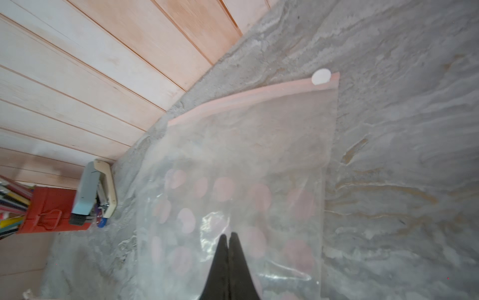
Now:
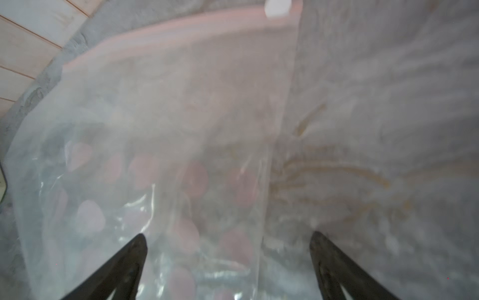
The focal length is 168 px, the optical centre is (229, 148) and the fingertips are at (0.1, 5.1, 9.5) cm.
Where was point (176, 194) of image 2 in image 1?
[247, 208]
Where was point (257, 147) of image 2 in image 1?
[311, 172]
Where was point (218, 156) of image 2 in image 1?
[279, 180]
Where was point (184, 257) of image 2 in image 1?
[252, 261]
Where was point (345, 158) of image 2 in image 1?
[390, 179]
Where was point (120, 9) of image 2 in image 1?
[207, 85]
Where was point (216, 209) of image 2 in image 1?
[279, 221]
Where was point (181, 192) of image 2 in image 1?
[251, 207]
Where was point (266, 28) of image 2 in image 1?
[313, 91]
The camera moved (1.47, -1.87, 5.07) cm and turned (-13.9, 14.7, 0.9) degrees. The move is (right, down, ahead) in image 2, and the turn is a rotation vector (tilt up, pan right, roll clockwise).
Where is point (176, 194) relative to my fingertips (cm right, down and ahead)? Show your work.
In image 1: (247, 208)
Lens distortion: small
Without the rotation = (247, 208) rotated by (13.9, -14.7, -0.9) degrees = (204, 165)
Disparity in y = 165 - 194 = -29 px
Pixels from centre = 165 - 148 = 17 px
Depth = (focal length · move down - pixels from centre · move ahead) / disparity = (168 · (-1.87) - 17 · 5.07) / (-29) = (-314.16 - 86.19) / (-29) = -400.35 / (-29) = 13.8 cm
Right of the camera ≈ -4.4 cm
Down from the camera ≈ 3.5 cm
Offset = (right, down, depth) - fingertips = (-4.4, 3.5, 13.8) - (0.1, 5.1, 9.5) = (-4.5, -1.6, 4.3) cm
If I closed now, would that point be between the fingertips? no
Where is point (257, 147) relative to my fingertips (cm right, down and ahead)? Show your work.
In image 1: (311, 172)
Lens distortion: small, but non-square pixels can throw off triangulation
Estimated depth ≈ 11.6 cm
Right of the camera = (x - centre x) · depth / focal length = (257 - 229) · 11.6 / 168 = 1.9 cm
Down from the camera = (y - centre y) · depth / focal length = (147 - 148) · 11.6 / 168 = -0.1 cm
Offset = (right, down, depth) - fingertips = (1.9, -0.1, 11.6) - (0.1, 5.1, 9.5) = (1.8, -5.2, 2.1) cm
If I closed now, would that point be between the fingertips? no
